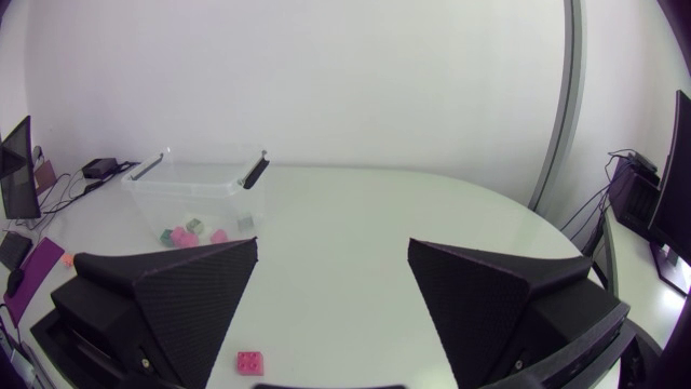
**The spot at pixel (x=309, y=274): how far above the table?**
The spot at pixel (x=309, y=274) is 0.0cm above the table.

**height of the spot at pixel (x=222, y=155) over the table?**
Relative to the table, the height of the spot at pixel (x=222, y=155) is 15.3cm.

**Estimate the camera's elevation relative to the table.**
The lens's height over the table is 34.0cm.

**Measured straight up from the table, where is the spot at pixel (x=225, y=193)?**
Relative to the table, the height of the spot at pixel (x=225, y=193) is 16.9cm.

